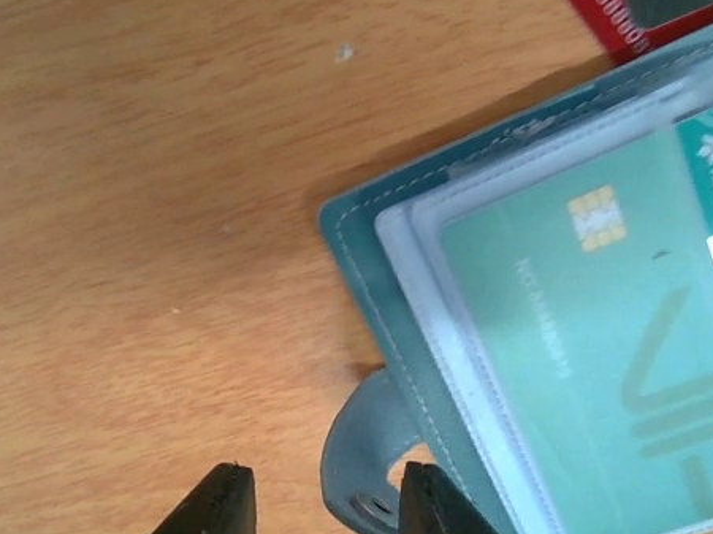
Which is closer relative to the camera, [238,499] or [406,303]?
[238,499]

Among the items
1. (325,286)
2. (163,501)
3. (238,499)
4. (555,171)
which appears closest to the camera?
(238,499)

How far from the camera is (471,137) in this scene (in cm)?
12.0

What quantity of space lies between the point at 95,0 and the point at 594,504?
0.147 metres

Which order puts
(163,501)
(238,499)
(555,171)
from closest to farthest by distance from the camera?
(238,499) → (555,171) → (163,501)

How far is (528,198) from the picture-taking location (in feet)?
0.372

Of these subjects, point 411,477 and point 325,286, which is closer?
point 411,477

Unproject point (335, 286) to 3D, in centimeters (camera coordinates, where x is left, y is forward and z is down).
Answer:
(0.5, 13.7, 0.4)

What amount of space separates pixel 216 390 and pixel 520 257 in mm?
78

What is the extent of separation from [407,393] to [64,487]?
0.098 m

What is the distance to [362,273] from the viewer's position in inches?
5.12

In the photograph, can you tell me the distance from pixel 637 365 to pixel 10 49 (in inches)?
5.57

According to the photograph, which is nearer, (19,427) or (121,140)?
(121,140)

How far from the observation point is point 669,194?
112 millimetres

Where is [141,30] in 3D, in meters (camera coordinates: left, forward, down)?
(0.043, 0.121, -0.047)

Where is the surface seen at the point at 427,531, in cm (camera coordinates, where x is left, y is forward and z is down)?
(-0.9, 7.7, 3.3)

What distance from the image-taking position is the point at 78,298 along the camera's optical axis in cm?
14.2

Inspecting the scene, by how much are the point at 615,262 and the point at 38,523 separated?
162 mm

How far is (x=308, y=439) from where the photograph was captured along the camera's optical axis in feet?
0.495

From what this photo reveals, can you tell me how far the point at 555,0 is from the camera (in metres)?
0.116

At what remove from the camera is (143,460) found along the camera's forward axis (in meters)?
0.156

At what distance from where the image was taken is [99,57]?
12.4cm
